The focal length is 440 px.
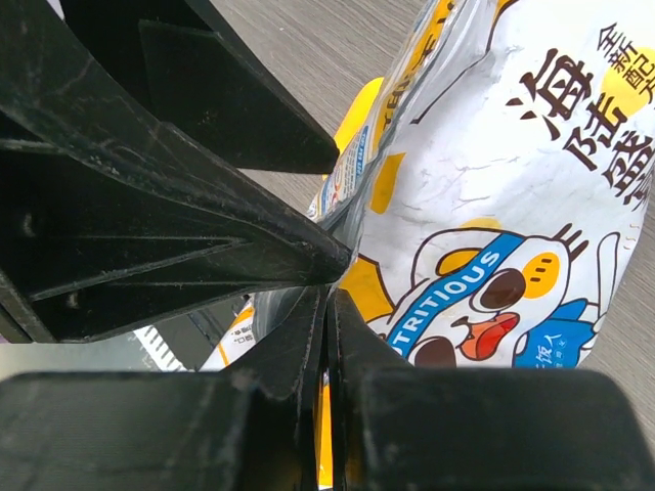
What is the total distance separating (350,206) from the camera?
0.141 m

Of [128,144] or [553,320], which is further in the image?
[553,320]

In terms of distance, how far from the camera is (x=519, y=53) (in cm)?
13.6

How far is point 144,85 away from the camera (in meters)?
0.125

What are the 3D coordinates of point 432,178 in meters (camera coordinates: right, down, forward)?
(0.036, -0.023, 0.151)

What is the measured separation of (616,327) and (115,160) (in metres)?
0.366

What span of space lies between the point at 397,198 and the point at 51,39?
113 mm

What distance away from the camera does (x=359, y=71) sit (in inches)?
16.26

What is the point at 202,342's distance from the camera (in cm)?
45.7

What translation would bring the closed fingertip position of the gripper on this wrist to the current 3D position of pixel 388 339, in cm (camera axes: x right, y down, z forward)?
(2.8, 2.4, 4.7)

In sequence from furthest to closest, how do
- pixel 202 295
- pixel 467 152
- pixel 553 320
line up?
pixel 553 320, pixel 467 152, pixel 202 295

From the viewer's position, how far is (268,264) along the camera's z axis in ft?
0.391

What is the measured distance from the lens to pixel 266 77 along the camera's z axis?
0.129 metres

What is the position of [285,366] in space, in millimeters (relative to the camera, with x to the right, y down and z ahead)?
(-8, 22, 81)

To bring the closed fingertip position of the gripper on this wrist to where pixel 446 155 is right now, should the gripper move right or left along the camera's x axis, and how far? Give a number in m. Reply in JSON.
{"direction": "right", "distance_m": 0.041}

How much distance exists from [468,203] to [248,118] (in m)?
0.081

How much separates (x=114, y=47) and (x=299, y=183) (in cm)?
31.7

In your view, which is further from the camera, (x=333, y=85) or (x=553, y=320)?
(x=333, y=85)

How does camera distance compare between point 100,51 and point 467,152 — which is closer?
point 100,51

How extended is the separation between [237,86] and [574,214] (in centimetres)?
14.3

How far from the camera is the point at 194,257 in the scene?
0.354 ft

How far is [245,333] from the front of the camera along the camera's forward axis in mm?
227

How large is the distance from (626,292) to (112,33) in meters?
0.362

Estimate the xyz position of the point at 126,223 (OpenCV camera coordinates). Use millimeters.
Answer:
(-45, -5, 99)

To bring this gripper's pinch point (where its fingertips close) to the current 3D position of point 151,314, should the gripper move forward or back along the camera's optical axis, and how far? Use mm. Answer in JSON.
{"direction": "back", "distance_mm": 34}

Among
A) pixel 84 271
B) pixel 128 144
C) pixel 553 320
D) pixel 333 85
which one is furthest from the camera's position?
pixel 333 85

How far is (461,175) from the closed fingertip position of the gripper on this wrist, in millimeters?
62
